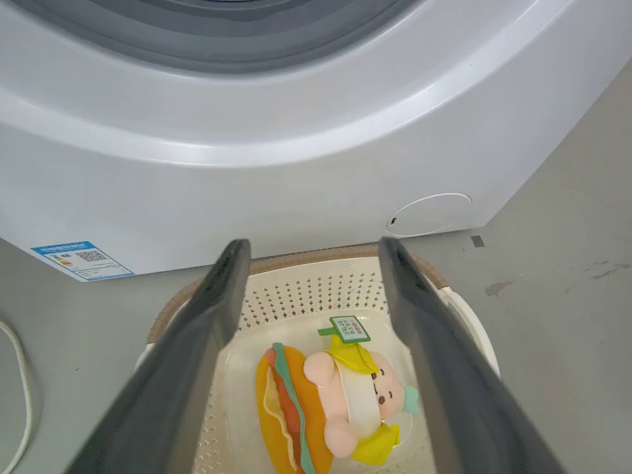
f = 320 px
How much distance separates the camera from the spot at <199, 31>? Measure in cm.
21.5cm
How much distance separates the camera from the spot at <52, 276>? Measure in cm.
50.4cm
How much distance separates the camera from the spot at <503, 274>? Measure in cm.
49.2cm
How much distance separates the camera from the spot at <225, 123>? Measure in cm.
27.4cm
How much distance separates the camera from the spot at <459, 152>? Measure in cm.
31.9cm
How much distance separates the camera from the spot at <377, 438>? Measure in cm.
33.6cm
